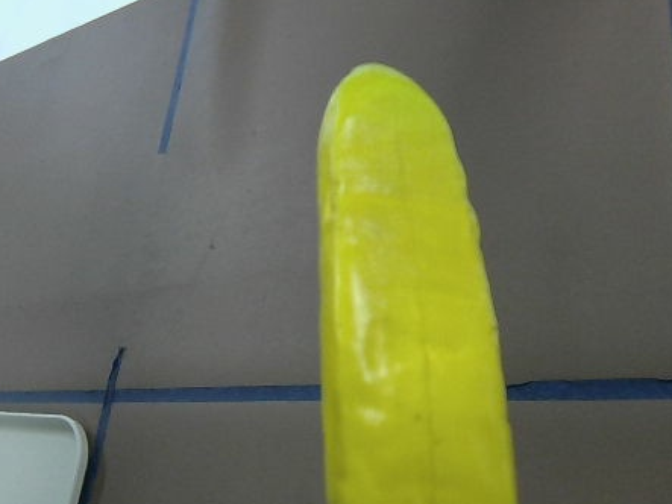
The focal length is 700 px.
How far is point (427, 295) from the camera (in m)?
0.103
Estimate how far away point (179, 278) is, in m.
0.526
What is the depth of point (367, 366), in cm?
9.9
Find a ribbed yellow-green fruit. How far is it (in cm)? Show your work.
Position in the image: (416, 419)
Endpoints: (322, 362), (500, 353)
Size in pixels = √((500 - 322)² + (362 - 353)²) = 178 px
Real size ≈ 2.6 cm
Depth = focal length × real size / size in pixels = 700 × 2.6 / 178 = 10.2 cm
